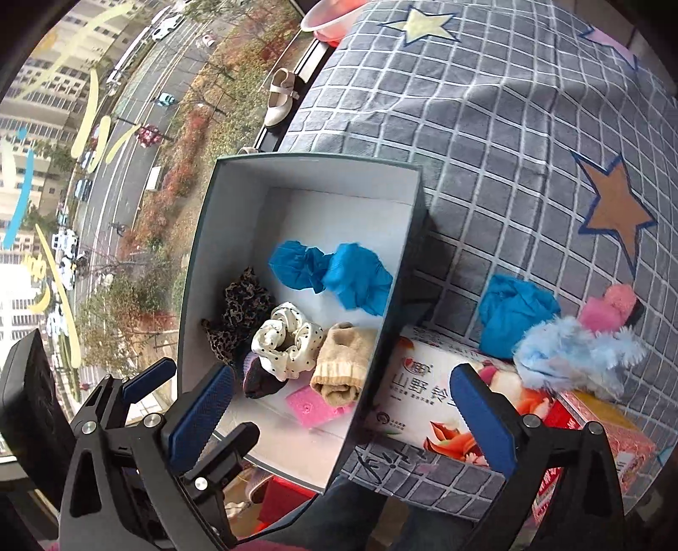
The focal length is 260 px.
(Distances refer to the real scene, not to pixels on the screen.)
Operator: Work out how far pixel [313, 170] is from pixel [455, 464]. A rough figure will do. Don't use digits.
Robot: thirty-four centimetres
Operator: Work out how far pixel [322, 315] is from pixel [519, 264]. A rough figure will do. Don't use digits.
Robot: twenty-two centimetres
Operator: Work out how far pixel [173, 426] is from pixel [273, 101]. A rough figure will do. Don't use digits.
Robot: ninety-five centimetres
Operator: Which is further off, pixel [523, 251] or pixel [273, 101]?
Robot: pixel [273, 101]
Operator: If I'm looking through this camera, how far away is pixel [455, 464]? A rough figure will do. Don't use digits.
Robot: twenty-three centimetres
